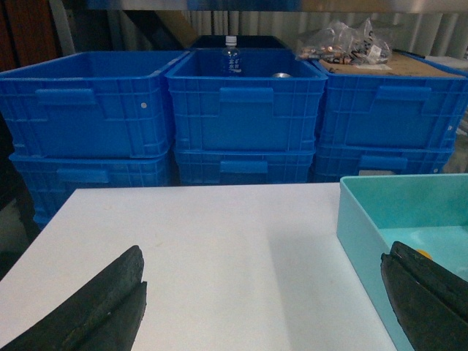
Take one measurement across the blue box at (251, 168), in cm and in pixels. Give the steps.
Actual size: about 29.1 cm
Edges: (178, 167), (307, 169)
Apparent size = sqrt((307 - 178)^2 + (169 - 167)^2) = 129 px
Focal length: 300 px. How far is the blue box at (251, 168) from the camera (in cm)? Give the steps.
Distance from the camera = focal length * actual size / apparent size = 300 * 29.1 / 129 = 67.7 cm
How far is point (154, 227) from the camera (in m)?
0.502
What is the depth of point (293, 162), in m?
0.654
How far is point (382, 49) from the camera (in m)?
0.803
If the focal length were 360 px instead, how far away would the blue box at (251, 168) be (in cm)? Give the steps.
Distance from the camera = focal length * actual size / apparent size = 360 * 29.1 / 129 = 81.2 cm
